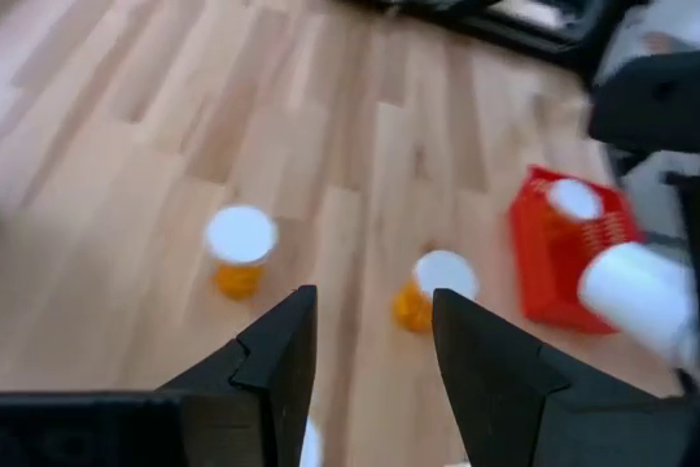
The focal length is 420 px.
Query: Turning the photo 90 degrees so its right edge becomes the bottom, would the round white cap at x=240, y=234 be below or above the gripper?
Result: above
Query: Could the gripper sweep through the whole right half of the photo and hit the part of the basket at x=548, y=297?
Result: yes
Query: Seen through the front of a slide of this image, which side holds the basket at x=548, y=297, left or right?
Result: right
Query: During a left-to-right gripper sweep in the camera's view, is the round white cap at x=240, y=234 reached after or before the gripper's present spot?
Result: before
